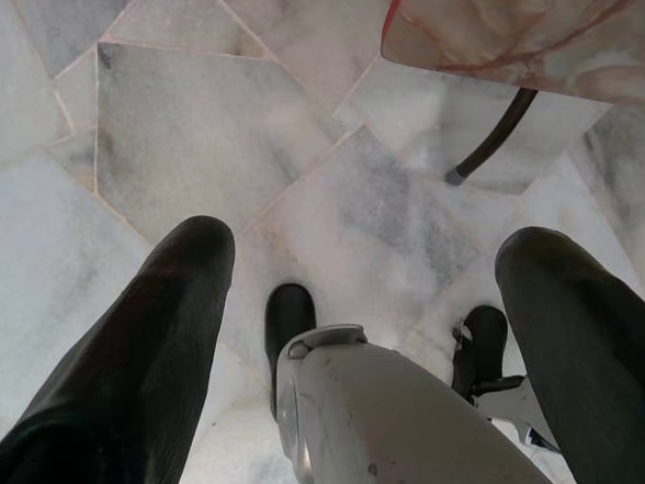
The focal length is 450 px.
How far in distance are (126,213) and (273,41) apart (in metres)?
0.319

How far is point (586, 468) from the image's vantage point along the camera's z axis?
0.236 feet

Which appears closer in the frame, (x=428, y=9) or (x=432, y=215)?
(x=428, y=9)

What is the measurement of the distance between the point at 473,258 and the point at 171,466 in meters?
0.648

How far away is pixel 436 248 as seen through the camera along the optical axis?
66.0 cm

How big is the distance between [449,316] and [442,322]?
0.013 metres

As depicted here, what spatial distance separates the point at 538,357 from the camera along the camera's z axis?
86 millimetres

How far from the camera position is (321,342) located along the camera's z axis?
0.295 m

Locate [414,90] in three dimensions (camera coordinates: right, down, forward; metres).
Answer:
(0.138, -0.228, 0.661)

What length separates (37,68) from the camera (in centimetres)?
60.0

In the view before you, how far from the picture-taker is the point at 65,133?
602 mm

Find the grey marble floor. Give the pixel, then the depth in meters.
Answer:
(201, 113), 0.623 meters

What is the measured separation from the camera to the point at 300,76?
0.641 m

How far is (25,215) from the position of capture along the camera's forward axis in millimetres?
596

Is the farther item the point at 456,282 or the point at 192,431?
the point at 456,282

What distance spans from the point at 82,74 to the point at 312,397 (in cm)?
58.9

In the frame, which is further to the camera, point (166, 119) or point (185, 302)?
point (166, 119)

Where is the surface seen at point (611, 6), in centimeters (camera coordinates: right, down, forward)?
(19.6, -16.0, 29.1)
